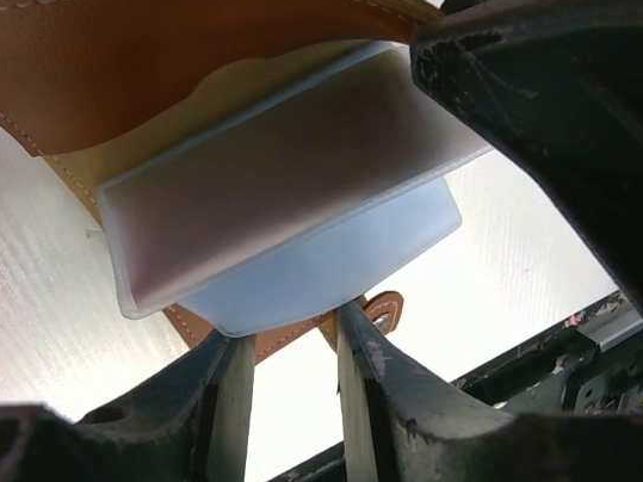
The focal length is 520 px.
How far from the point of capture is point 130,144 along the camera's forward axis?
0.402 ft

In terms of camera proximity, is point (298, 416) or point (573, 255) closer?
point (298, 416)

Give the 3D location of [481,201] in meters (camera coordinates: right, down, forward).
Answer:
(0.067, -0.017, 0.221)

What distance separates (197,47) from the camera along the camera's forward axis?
0.101m

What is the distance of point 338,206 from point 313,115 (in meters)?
0.024

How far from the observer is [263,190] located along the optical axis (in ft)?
0.381

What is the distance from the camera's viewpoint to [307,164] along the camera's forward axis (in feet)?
0.381

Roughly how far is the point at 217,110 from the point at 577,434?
0.108 metres

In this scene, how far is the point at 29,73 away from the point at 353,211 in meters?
0.067

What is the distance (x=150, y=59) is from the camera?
0.099m

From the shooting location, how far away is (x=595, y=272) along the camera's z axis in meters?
0.292

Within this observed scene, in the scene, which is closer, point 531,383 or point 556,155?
point 556,155

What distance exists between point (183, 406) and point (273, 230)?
0.156 feet

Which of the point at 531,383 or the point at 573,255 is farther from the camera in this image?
the point at 531,383

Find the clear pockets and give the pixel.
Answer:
[289, 197]

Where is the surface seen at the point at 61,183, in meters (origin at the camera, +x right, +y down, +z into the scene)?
(-0.071, -0.016, 0.138)

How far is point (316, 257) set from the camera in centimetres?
12.7

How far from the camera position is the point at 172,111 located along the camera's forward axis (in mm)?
120
